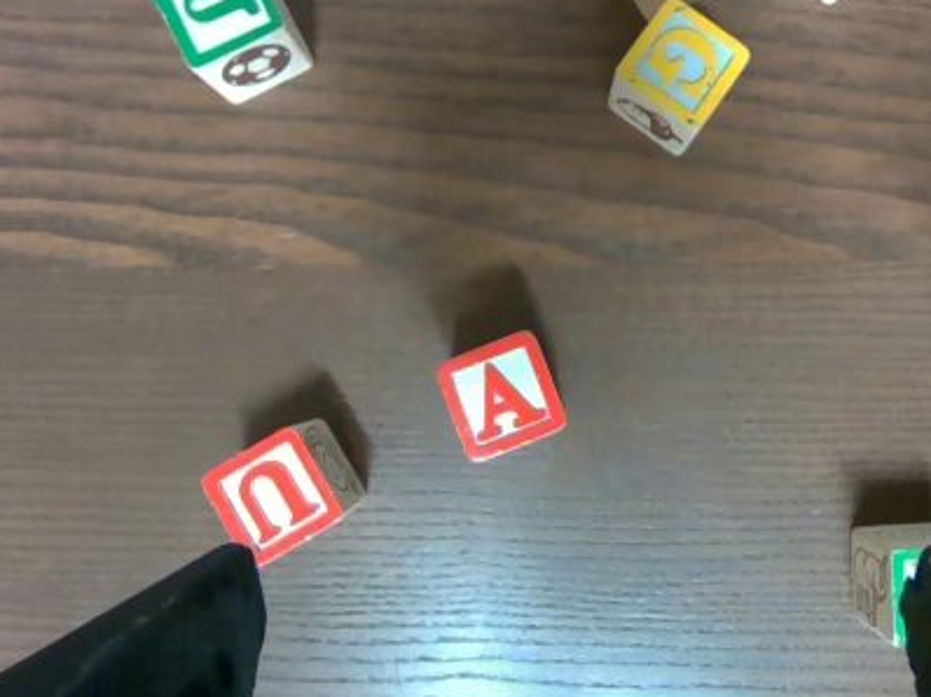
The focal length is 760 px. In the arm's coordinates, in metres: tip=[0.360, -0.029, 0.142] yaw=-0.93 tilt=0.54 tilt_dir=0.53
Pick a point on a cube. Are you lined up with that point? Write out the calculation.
Cube: pixel (504, 396)
Going straight down, the gripper lands at: (544, 462)
Offset right in the picture ≈ -0.012 m
Offset up in the picture ≈ 0.022 m
Picture right, in the arm's axes = (cos(yaw), sin(yaw)) = (cos(-0.93), sin(-0.93)) = (0.598, -0.802)
Picture up, in the arm's axes = (-sin(yaw), cos(yaw)) = (0.802, 0.598)
Move = offset right × picture right + offset up × picture up = -0.012 × (0.598, -0.802) + 0.022 × (0.802, 0.598) = (0.010, 0.023) m
Target = tip + move = (0.360, -0.029) + (0.010, 0.023) = (0.370, -0.006) m
Distance to move = √(0.010² + 0.023²) = 0.025 m
Lined up (within 0.02 m)? 0.025 ≥ 0.02, so no
